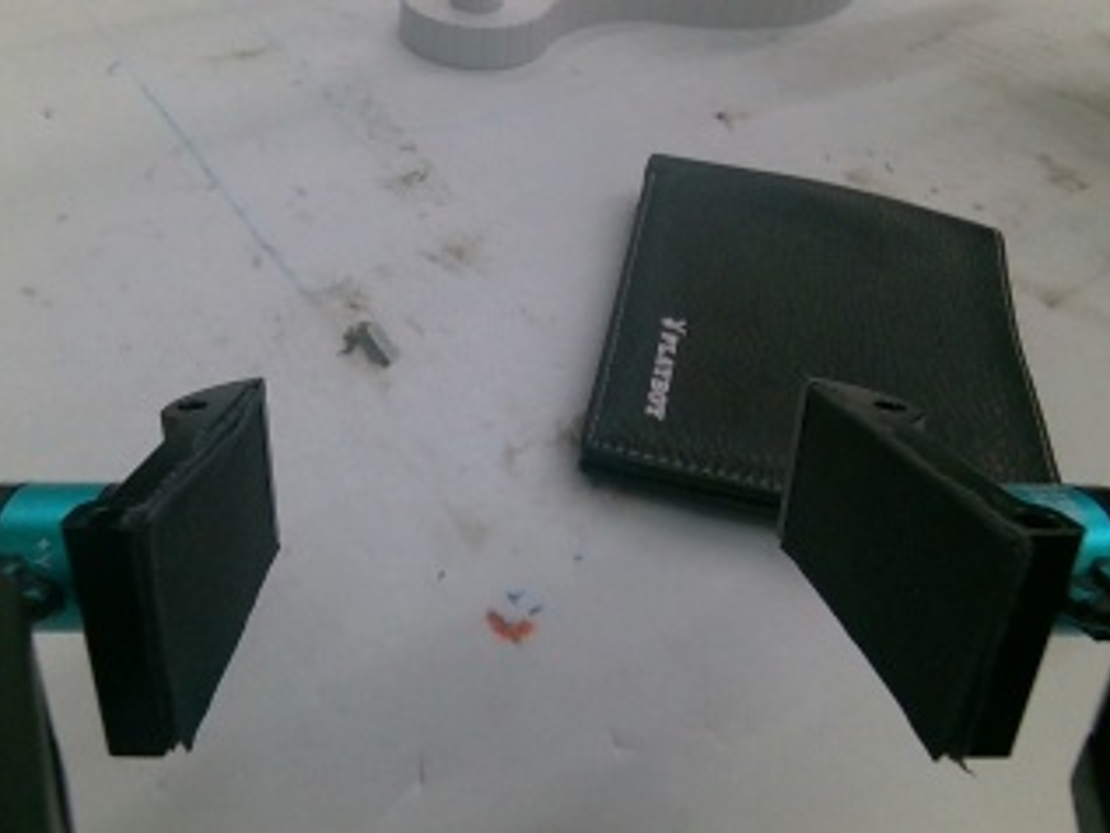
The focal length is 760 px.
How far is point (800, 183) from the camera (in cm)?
21.8
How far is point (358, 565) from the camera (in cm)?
14.9
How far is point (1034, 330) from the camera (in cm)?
20.7
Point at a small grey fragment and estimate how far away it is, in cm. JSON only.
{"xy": [365, 337], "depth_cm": 18.9}
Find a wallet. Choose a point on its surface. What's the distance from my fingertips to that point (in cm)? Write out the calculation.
Where the fingertips would meet: at (531, 462), depth ~ 11.2 cm
Wallet: at (800, 281), depth ~ 19.2 cm
Forward = object depth - fingertip depth = 19.2 - 11.2 = 8.0 cm
Right of the fingertips ~ 7.6 cm
Down from the fingertips ~ -4.1 cm
Distance = sqrt(forward**2 + right**2 + down**2) = sqrt(8.0**2 + 7.6**2 + (-4.1)**2) = 11.8 cm
